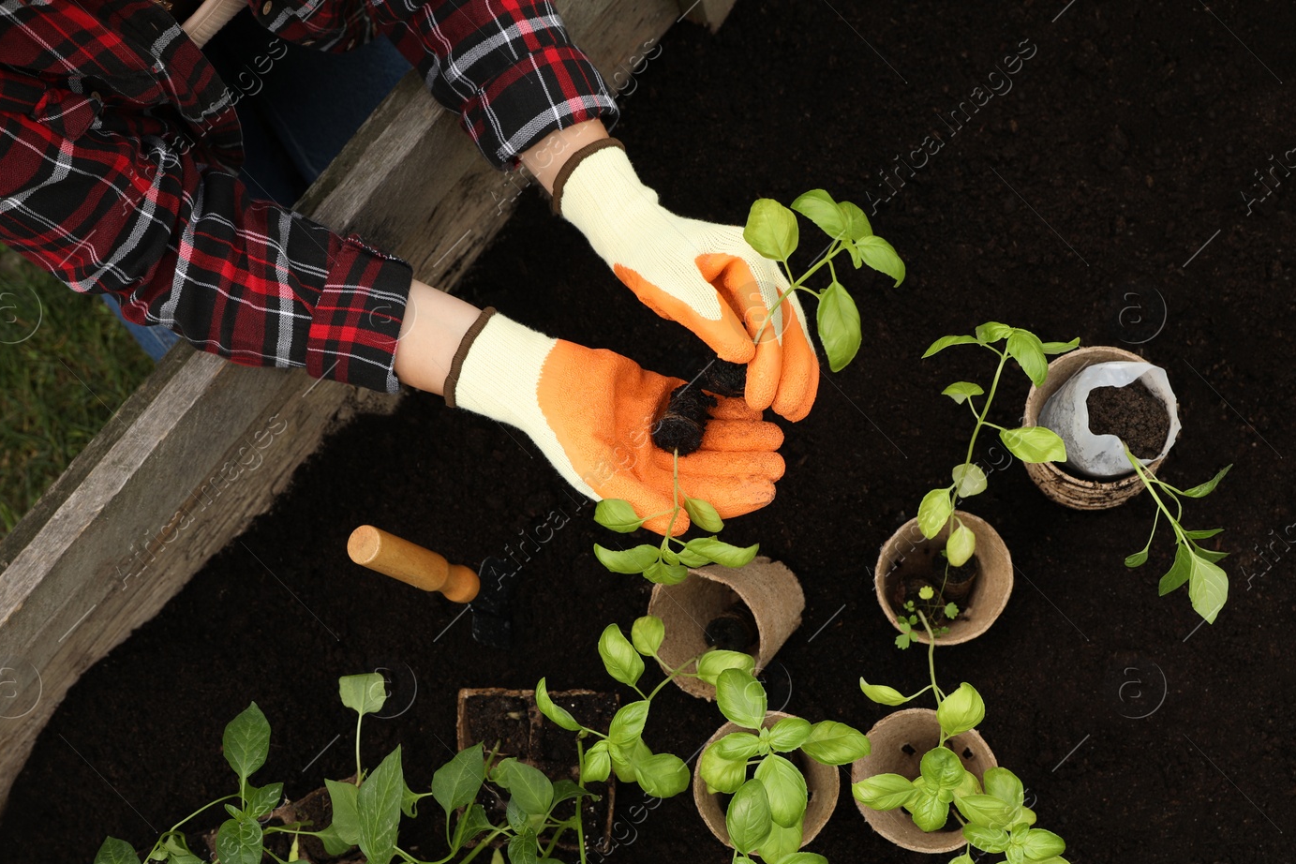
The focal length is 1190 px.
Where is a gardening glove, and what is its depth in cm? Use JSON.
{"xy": [612, 423], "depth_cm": 65.6}
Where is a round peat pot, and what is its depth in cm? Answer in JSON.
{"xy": [1060, 475], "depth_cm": 69.8}
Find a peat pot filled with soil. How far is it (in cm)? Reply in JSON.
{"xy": [1101, 424], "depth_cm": 69.8}
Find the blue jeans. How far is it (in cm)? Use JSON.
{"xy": [287, 115], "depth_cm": 80.5}
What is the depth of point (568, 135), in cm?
64.8
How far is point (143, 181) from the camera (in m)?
0.596
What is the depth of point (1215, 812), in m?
0.740
